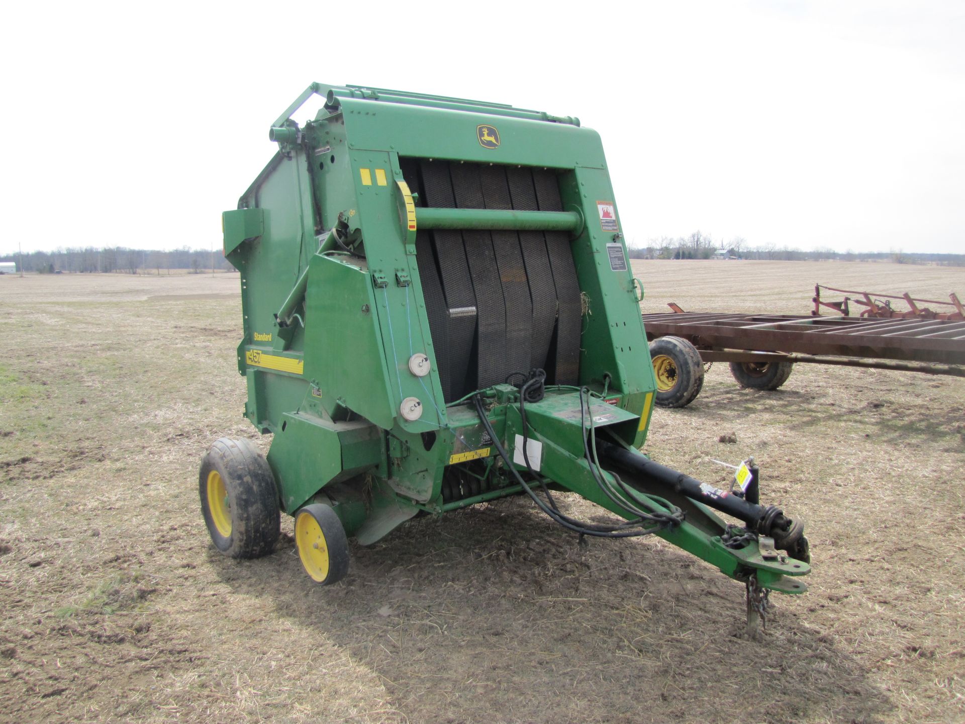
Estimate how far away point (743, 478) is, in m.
3.090
